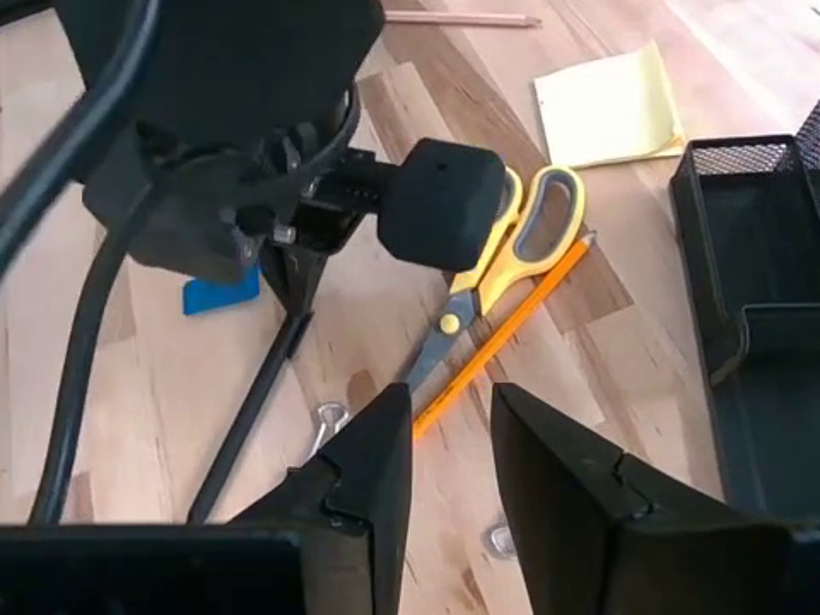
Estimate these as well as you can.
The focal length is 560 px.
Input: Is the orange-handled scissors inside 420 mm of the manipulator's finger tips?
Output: Yes.
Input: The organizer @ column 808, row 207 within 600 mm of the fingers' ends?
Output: Yes.
